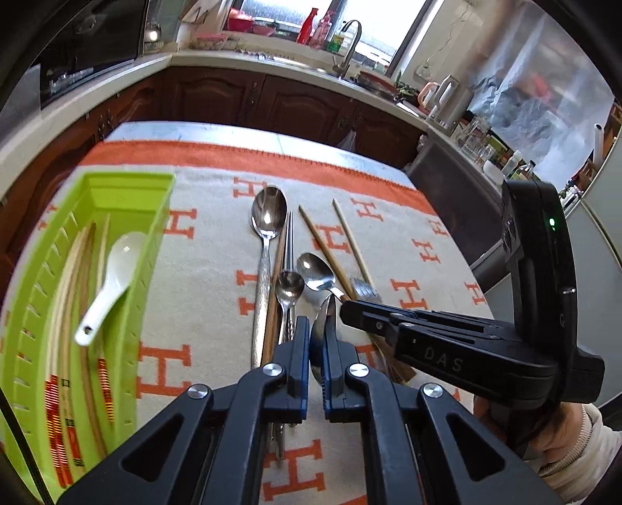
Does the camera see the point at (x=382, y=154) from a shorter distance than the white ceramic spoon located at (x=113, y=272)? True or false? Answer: false
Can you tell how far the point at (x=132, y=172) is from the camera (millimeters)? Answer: 176
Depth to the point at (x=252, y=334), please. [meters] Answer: 0.181
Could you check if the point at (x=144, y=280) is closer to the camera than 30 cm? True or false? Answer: true
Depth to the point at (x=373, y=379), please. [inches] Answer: 3.0
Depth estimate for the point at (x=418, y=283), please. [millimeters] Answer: 290
